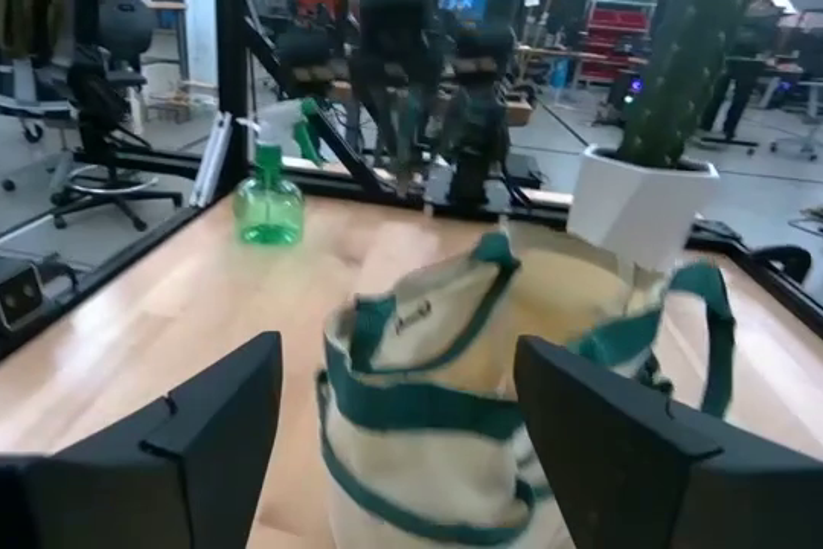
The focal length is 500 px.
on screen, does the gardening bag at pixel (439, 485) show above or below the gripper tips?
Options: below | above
below
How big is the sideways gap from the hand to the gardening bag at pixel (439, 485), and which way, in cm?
Right: 1.8 cm
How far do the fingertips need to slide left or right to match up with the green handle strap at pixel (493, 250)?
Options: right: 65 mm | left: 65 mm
right: 65 mm
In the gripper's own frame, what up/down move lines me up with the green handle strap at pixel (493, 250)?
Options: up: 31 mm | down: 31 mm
down: 31 mm
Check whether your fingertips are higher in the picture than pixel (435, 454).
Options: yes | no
yes
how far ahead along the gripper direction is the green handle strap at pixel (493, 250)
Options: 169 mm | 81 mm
169 mm
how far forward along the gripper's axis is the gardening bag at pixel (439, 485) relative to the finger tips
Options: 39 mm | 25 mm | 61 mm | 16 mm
39 mm
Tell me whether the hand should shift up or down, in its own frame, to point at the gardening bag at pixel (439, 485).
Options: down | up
down
